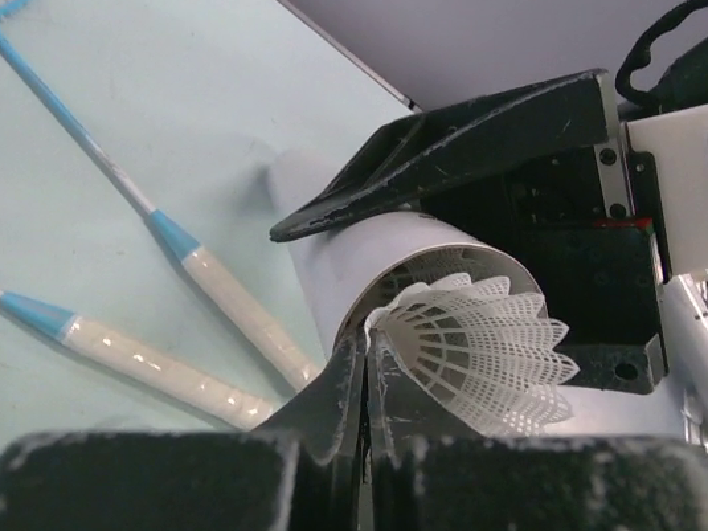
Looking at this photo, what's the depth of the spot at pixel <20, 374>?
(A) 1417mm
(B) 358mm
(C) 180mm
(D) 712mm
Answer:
B
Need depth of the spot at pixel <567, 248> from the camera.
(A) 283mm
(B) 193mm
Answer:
B
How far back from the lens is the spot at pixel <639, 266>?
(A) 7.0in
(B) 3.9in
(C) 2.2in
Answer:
A
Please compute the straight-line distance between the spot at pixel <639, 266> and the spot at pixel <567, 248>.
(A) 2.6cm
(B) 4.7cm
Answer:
A
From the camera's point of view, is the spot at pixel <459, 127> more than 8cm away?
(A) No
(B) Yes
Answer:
B
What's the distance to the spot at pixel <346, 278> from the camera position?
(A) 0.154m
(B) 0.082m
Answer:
A
